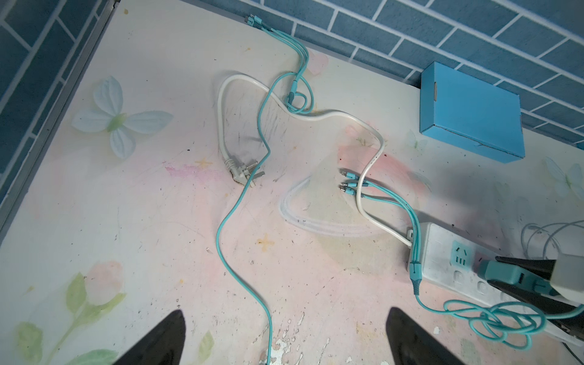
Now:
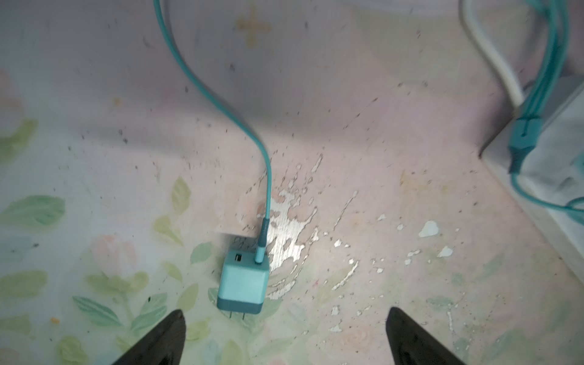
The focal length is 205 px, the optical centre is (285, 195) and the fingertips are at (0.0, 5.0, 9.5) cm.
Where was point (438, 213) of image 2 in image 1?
[387, 355]
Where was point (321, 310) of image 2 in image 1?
out of view
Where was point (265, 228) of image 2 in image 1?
out of view
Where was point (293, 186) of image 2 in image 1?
[286, 336]
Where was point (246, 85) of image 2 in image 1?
[259, 271]
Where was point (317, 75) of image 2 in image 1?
[299, 265]
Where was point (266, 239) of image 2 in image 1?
out of view
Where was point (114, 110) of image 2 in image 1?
[177, 286]
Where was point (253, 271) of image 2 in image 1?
out of view
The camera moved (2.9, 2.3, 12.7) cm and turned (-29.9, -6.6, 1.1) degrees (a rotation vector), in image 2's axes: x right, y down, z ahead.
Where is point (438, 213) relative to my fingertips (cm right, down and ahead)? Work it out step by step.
Match in image 1: (387, 355)
Lens distortion: small, but non-square pixels can throw off triangulation
Depth: about 19.9 cm
Right of the camera = (x - centre x) * depth / focal length = (438 - 285) * 19.9 / 205 = 14.9 cm
Down from the camera = (y - centre y) * depth / focal length = (213 - 195) * 19.9 / 205 = 1.7 cm
Offset = (right, down, depth) - fingertips = (14.9, 1.7, 19.9) - (0.0, 5.0, 9.5) = (14.9, -3.3, 10.4) cm
Between the fingers? no
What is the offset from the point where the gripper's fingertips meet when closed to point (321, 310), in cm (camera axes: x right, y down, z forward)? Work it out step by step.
Match in image 1: out of view, so can't triangulate
Depth: about 22.0 cm
Right of the camera: about 3.9 cm
Down from the camera: about 11.5 cm
Offset = (right, down, depth) - fingertips = (3.9, 11.5, 22.0) - (0.0, 5.0, 9.5) = (3.9, 6.5, 12.5) cm
Between the fingers? no
